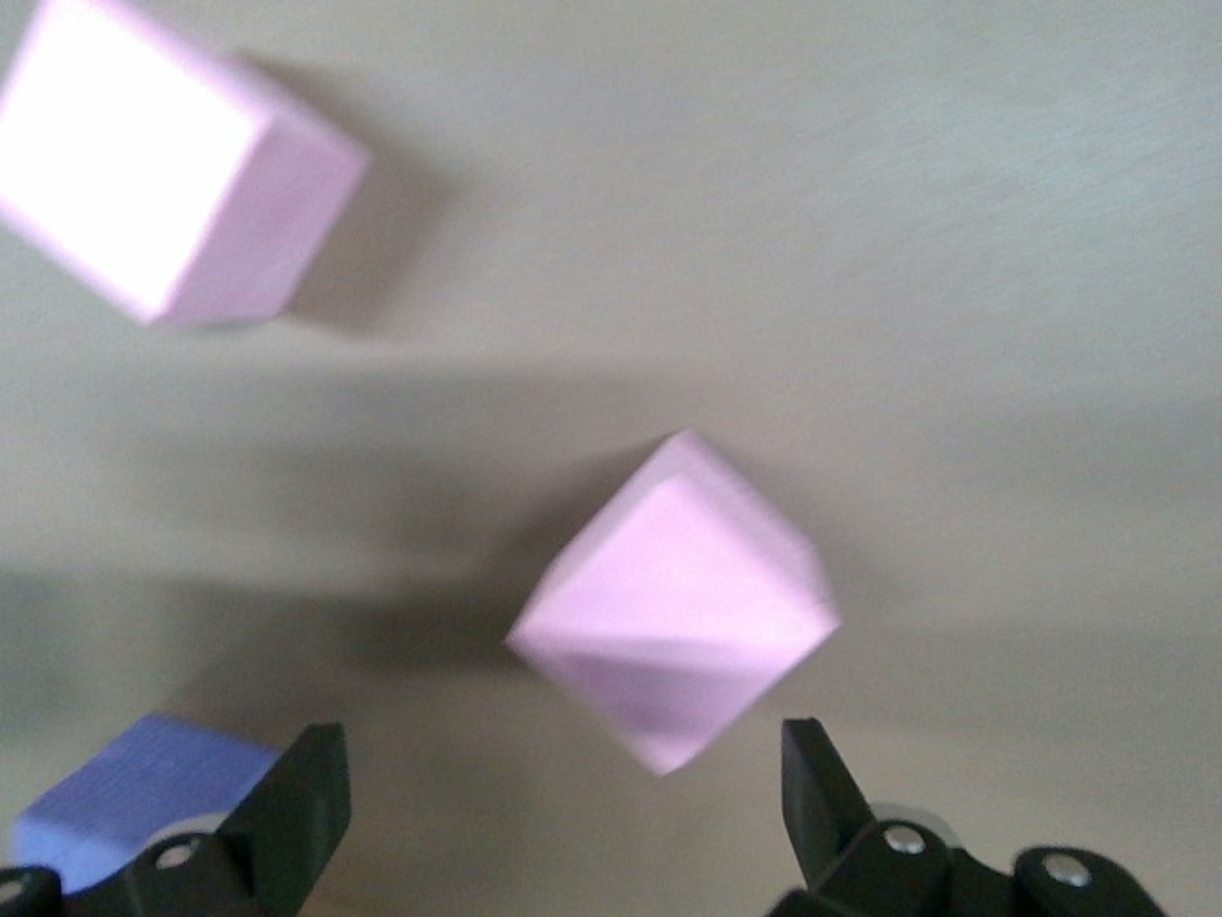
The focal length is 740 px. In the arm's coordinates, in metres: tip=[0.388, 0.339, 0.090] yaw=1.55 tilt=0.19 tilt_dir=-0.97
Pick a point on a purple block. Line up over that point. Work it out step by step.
Purple block: pixel (684, 600)
Going straight down, the gripper lands at: (592, 662)
Gap right in the picture ≈ 0.024 m
Gap up in the picture ≈ 0.018 m
Picture right, in the arm's axes = (cos(yaw), sin(yaw)) = (cos(1.55), sin(1.55)) = (0.021, 1.000)
Picture up, in the arm's axes = (-sin(yaw), cos(yaw)) = (-1.000, 0.021)
Move = gap right × picture right + gap up × picture up = 0.024 × (0.021, 1.000) + 0.018 × (-1.000, 0.021) = (-0.017, 0.024) m
Target = tip + move = (0.388, 0.339) + (-0.017, 0.024) = (0.371, 0.363) m
Length of the move = √((-0.017)² + 0.024²) = 0.029 m
Lined up already (within 0.02 m)? 0.029 ≥ 0.02, so no
